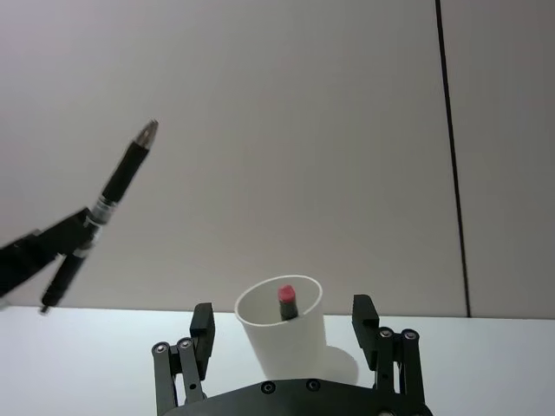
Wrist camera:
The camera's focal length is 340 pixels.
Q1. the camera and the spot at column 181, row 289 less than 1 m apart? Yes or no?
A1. Yes.

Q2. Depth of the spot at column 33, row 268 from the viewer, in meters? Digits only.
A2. 0.203

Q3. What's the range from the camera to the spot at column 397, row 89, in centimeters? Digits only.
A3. 35.1

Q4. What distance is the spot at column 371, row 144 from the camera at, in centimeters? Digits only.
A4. 38.0

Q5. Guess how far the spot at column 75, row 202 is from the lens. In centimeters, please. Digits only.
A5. 58.8

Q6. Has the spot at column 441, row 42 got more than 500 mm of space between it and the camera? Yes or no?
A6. No.

